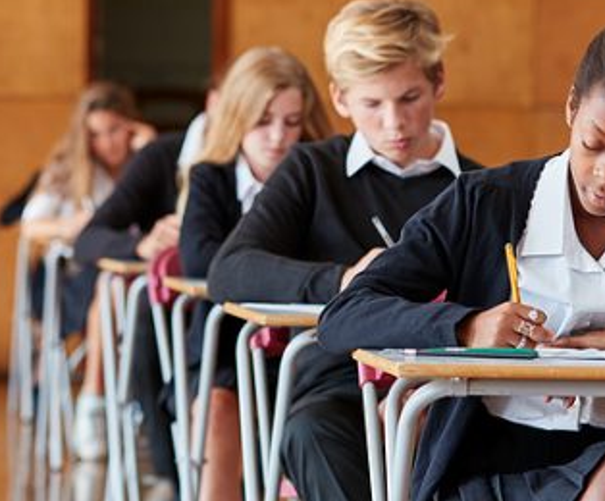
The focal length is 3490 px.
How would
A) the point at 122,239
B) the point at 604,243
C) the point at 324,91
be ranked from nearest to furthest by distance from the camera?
the point at 604,243 < the point at 122,239 < the point at 324,91

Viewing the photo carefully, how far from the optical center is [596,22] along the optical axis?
1506cm

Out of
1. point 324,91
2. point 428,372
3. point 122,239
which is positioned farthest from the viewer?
point 324,91

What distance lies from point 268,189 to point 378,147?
0.78 feet

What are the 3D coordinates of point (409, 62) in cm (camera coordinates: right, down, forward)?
(17, -30, 562)

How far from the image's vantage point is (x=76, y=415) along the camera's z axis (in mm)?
11349

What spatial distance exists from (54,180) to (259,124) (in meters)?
4.71

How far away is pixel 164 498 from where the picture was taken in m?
9.56

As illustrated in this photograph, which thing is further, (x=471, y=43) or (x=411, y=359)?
(x=471, y=43)

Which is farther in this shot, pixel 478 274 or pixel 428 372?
pixel 478 274

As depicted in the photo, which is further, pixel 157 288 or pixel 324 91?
pixel 324 91

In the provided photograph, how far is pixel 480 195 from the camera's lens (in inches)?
165

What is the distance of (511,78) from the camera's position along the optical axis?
15.0m

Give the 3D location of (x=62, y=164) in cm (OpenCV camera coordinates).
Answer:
(-80, -29, 1161)

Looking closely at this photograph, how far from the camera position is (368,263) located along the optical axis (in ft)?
14.5

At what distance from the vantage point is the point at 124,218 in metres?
8.86

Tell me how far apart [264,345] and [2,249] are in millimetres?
9771

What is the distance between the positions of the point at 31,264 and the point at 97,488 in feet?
9.65

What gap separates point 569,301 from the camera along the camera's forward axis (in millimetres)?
4132

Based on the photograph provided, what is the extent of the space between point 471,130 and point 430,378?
11.5m

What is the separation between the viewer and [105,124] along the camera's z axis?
37.7ft

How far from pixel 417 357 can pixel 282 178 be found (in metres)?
2.33

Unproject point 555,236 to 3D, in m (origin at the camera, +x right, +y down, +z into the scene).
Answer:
(0.30, -0.02, 4.13)
